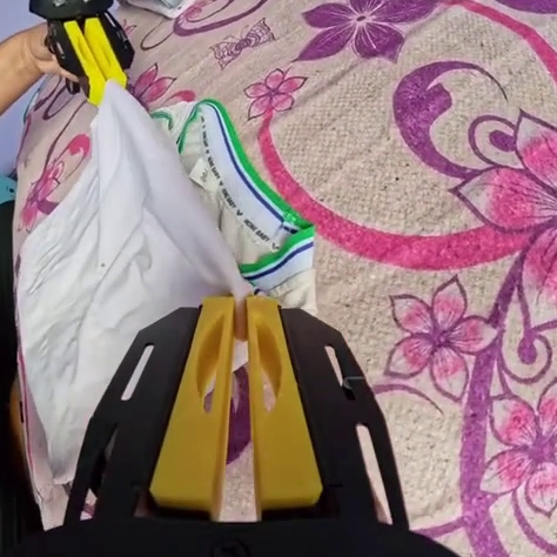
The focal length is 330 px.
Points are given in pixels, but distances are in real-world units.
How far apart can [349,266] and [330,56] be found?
19.4 cm

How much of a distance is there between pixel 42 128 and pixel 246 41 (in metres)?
0.454

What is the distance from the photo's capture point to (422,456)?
5.54 inches

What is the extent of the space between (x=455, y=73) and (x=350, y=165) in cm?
10.9

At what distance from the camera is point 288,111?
0.822 ft

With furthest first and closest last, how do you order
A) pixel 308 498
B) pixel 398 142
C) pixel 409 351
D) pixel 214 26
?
pixel 214 26 → pixel 398 142 → pixel 409 351 → pixel 308 498

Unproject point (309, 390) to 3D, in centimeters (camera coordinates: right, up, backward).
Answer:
(0.8, -2.8, -8.1)

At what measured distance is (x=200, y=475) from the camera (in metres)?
0.059

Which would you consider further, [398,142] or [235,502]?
[398,142]

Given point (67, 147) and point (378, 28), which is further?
point (67, 147)

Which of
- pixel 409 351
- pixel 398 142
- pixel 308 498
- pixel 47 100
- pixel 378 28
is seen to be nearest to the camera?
pixel 308 498

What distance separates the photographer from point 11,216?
0.491 meters

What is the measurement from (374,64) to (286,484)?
280 millimetres

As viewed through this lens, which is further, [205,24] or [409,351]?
[205,24]

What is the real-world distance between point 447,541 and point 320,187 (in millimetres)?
218

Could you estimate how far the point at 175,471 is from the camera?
0.059m

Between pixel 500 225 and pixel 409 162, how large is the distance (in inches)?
2.67

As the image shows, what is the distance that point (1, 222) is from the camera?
1.578ft

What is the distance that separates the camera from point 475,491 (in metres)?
0.124

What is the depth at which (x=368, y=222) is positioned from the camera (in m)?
0.197

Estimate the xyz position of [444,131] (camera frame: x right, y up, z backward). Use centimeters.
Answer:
(10.9, 9.5, -19.1)

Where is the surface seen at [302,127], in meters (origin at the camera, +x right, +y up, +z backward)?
(0.020, 0.114, -0.238)

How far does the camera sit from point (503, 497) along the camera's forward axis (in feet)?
0.385
